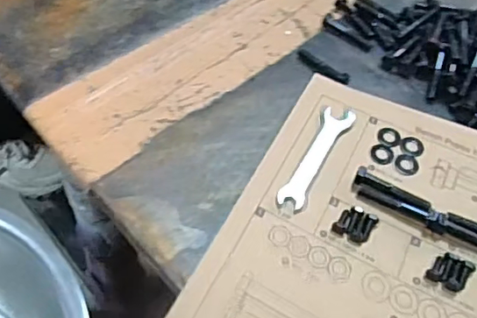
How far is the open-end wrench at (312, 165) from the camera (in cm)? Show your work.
Opposite edges: (347, 110), (287, 211)
Physical size parallel to the image plane ≈ 9.7 cm
Size in the image = √((347 − 287)² + (211 − 110)²) = 117 px
Focal length ≈ 550 px
Distance = focal length × physical size / size in the image = 550 × 9.7 / 117 = 45.6 cm
